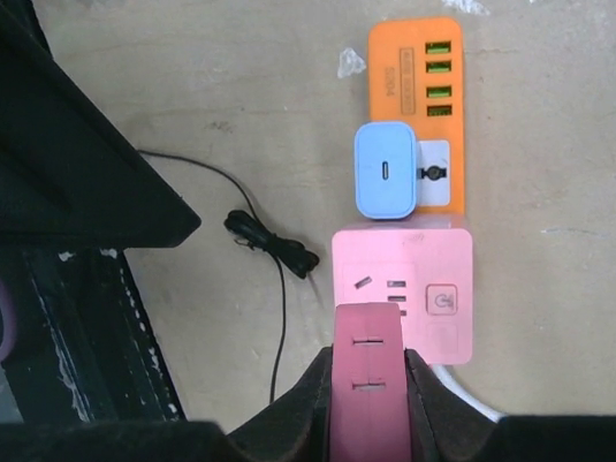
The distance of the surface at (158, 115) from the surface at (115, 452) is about 317 mm.
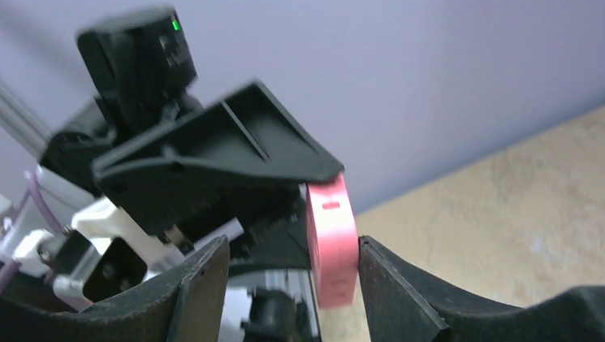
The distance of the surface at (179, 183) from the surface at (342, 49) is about 482 mm.
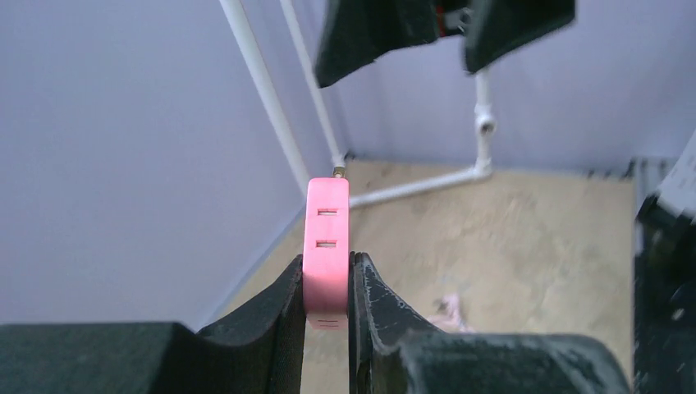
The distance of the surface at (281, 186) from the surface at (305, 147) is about 139 mm.
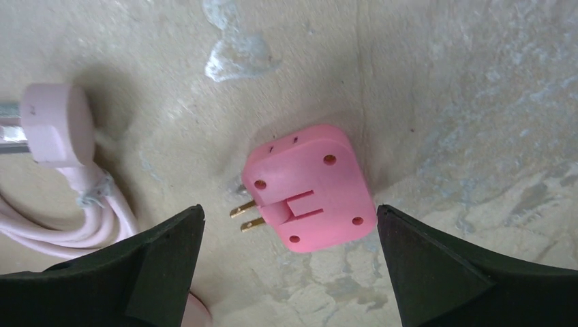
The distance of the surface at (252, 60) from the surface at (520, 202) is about 159 mm.
